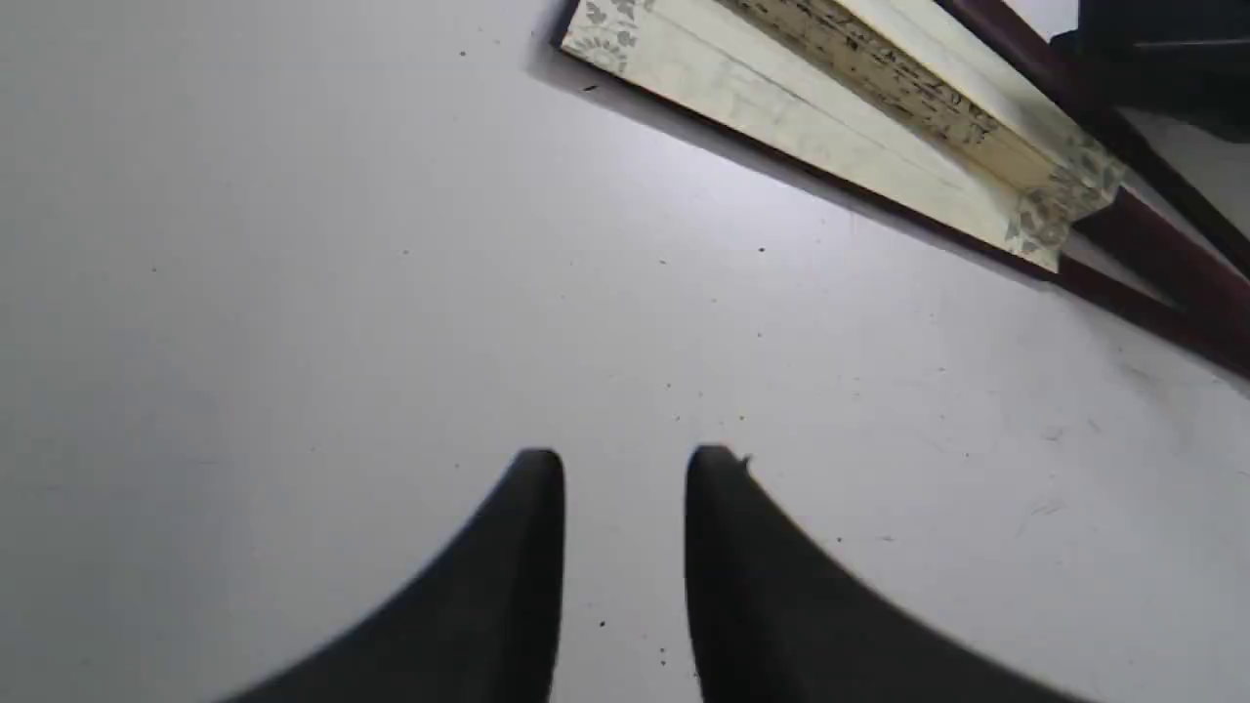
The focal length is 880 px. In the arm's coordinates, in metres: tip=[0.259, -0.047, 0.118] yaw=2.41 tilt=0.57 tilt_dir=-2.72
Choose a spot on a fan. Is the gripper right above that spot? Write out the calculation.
Fan: pixel (831, 88)
Going straight down, the gripper lands at: (492, 479)
Gap right in the image ≈ 0.121 m
Gap up in the image ≈ 0.138 m
Image right, in the arm's axes = (cos(yaw), sin(yaw)) = (cos(2.41), sin(2.41)) = (-0.744, 0.668)
Image up, in the arm's axes = (-sin(yaw), cos(yaw)) = (-0.668, -0.744)
Move = gap right × image right + gap up × image up = 0.121 × (-0.744, 0.668) + 0.138 × (-0.668, -0.744) = (-0.182, -0.022) m
Target = tip + move = (0.259, -0.047) + (-0.182, -0.022) = (0.077, -0.069) m
Distance to move = √((-0.182)² + (-0.022)²) = 0.183 m
Lined up (within 0.02 m)? 0.183 ≥ 0.02, so no
